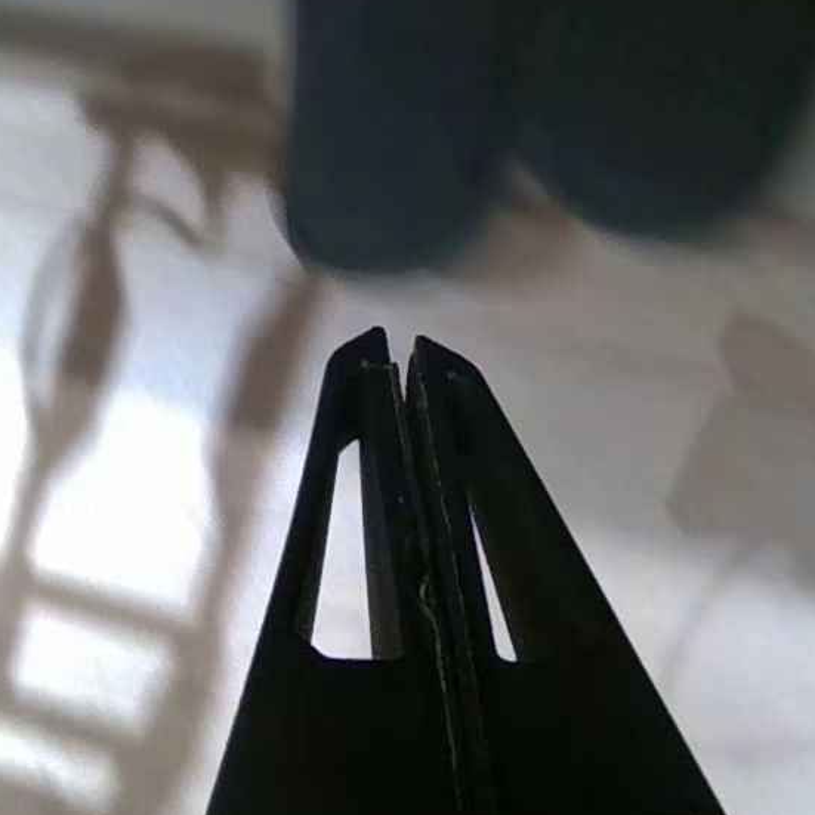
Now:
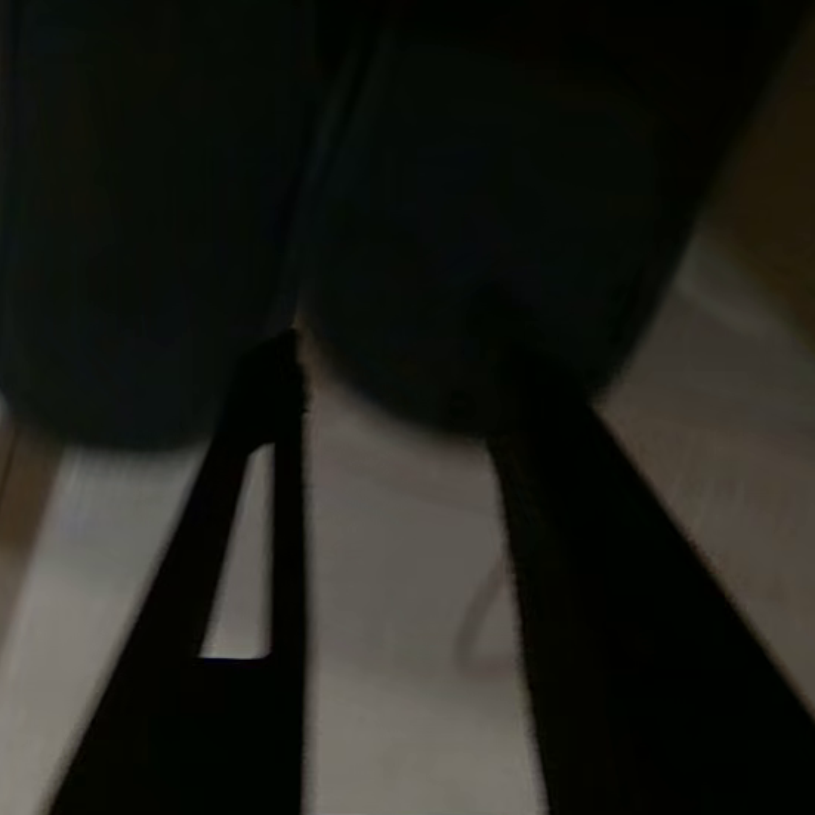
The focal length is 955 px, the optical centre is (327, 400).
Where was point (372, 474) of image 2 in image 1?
[567, 350]
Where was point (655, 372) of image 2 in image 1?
[814, 204]
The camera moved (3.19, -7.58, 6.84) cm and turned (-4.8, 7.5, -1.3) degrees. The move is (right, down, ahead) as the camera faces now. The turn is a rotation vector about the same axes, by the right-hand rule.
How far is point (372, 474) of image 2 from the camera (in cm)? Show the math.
Same point in image 1: (567, 350)
Lens distortion: small
With the camera's turn undone = (567, 350) rotated by (4.8, -7.5, 1.3) degrees = (441, 275)
Disparity in y = 275 - 474 = -199 px
Pixels from centre = 275 - 400 = -125 px
Depth = (focal length · move down - pixels from centre · move ahead) / disparity = (955 · (-7.58) - (-125) · 6.84) / (-199) = (-7238.9 - (-855)) / (-199) = -6383.9 / (-199) = 32.1 cm
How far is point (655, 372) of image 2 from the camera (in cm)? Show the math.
Same point in image 1: (814, 204)
Lens distortion: small
With the camera's turn undone = (814, 204) rotated by (4.8, -7.5, 1.3) degrees = (678, 142)
Disparity in y = 142 - 372 = -230 px
Pixels from centre = 142 - 400 = -258 px
Depth = (focal length · move down - pixels from centre · move ahead) / disparity = (955 · (-7.58) - (-258) · 6.84) / (-230) = (-7238.9 - (-1764.72)) / (-230) = -5474.18 / (-230) = 23.8 cm
